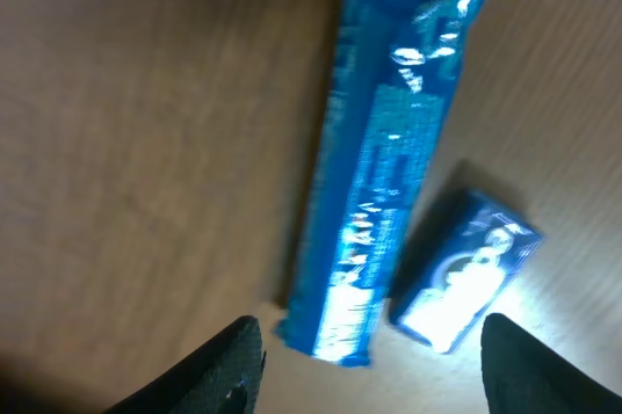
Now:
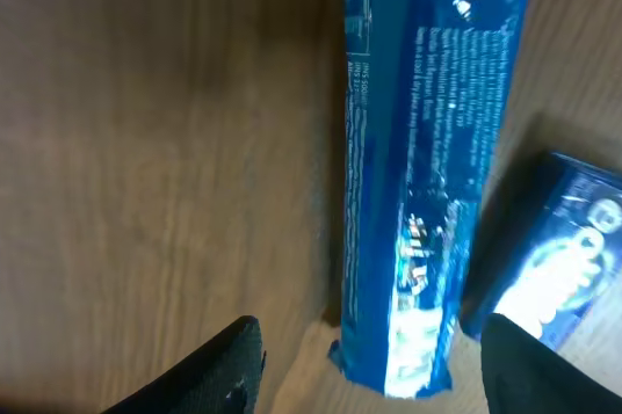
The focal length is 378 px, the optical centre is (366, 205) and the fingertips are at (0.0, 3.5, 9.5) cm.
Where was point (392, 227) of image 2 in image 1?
[342, 218]
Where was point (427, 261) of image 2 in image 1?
[365, 250]
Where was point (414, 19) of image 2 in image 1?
[379, 77]
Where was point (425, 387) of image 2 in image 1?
[348, 357]
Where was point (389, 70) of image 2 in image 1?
[358, 107]
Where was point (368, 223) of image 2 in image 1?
[325, 214]
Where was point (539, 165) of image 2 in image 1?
[459, 198]
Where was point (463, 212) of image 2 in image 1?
[396, 216]
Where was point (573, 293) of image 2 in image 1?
[472, 299]
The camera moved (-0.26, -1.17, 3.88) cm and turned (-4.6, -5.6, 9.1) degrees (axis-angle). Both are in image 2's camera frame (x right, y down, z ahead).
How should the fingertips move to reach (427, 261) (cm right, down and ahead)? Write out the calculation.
Same point in image 1: (365, 250)
Lens distortion: small
Without the rotation = (365, 250) rotated by (4.6, 5.6, -9.1) degrees = (407, 216)
Parallax in y = 216 - 261 = -45 px
Pixels from centre = 216 - 205 = 11 px
Depth = (focal length · move down - pixels from centre · move ahead) / parallax = (378 · (-1.17) - 11 · 3.88) / (-45) = (-442.26 - 42.68) / (-45) = -484.94 / (-45) = 10.8 cm
Right of the camera = (x - centre x) · depth / focal length = (427 - 366) · 10.8 / 378 = 1.7 cm
Down from the camera = (y - centre y) · depth / focal length = (261 - 205) · 10.8 / 378 = 1.6 cm
Offset = (right, down, depth) - fingertips = (1.7, 1.6, 10.8) - (0.0, 3.5, 9.5) = (1.7, -1.9, 1.3) cm
Between the fingers? no
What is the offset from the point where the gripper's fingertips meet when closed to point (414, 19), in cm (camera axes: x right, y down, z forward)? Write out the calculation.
Same point in image 1: (379, 77)
Lens distortion: small, but there's too little parallax to triangulate reliably
Depth by eye ≈ 8.9 cm
Right of the camera = (x - centre x) · depth / focal length = (414 - 366) · 8.9 / 378 = 1.1 cm
Down from the camera = (y - centre y) · depth / focal length = (19 - 205) · 8.9 / 378 = -4.4 cm
Offset = (right, down, depth) - fingertips = (1.1, -4.4, 8.9) - (0.0, 3.5, 9.5) = (1.1, -7.9, -0.6) cm
Between the fingers? no
